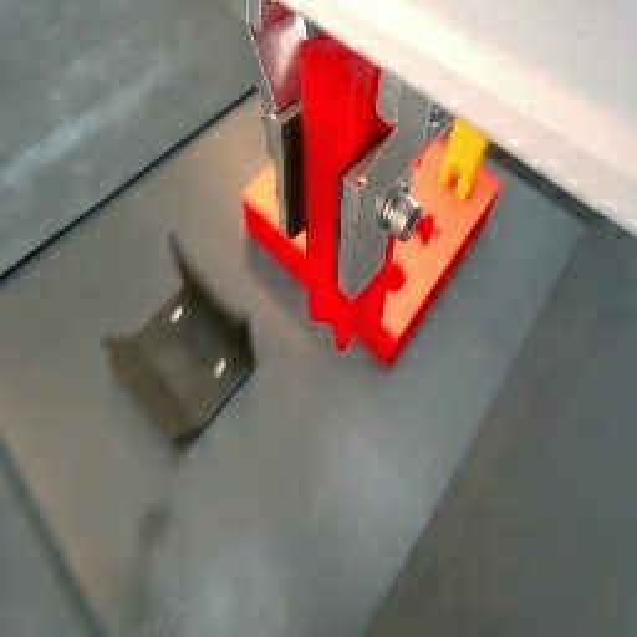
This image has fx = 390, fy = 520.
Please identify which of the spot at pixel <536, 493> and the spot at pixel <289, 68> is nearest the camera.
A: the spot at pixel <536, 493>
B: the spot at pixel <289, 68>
B
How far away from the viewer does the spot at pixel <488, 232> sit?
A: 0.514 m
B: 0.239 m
A
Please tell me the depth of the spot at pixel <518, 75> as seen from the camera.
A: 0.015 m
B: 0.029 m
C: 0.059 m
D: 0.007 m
C
